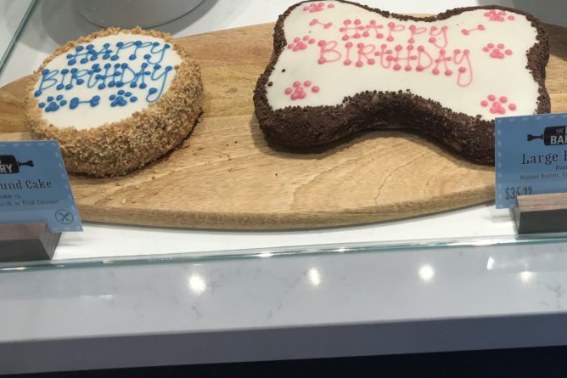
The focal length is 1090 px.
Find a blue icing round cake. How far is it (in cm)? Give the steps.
Location: (115, 99)
Endpoints: (26, 118), (201, 82)
Span in pixels = √((201 - 26)² + (118 - 82)²) = 179 px
True span ≈ 15.2 cm
Depth = focal length · true span / span in pixels = 1090 · 15.2 / 179 = 92.6 cm
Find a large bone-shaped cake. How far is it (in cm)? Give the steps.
Location: (399, 74)
Endpoints: (258, 82), (543, 68)
Span in pixels = √((543 - 258)² + (82 - 68)²) = 285 px
True span ≈ 24.5 cm
Depth = focal length · true span / span in pixels = 1090 · 24.5 / 285 = 93.7 cm
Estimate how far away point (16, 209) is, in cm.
85.1
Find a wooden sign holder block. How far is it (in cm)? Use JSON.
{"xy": [4, 242], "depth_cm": 84.9}
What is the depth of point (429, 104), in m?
0.905
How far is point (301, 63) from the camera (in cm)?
94.8
